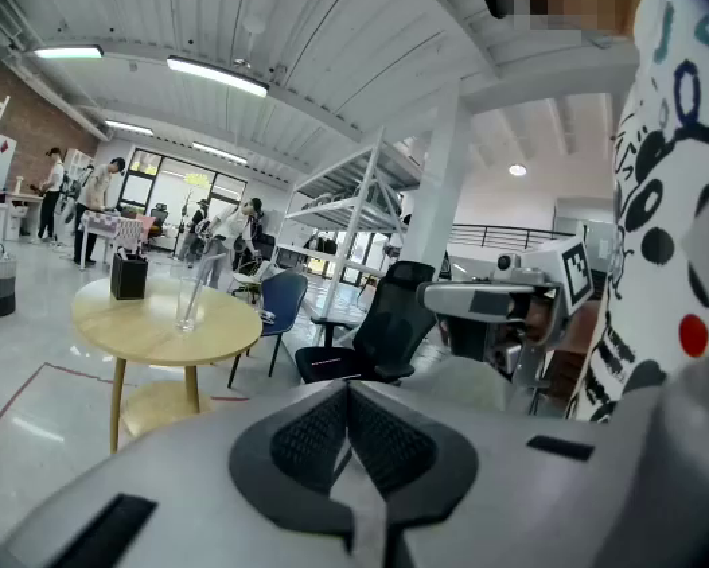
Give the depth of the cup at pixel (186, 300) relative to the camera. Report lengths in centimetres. 43 centimeters.
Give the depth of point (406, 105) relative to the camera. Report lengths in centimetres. 184 centimeters.
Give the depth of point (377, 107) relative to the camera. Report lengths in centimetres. 198 centimeters.
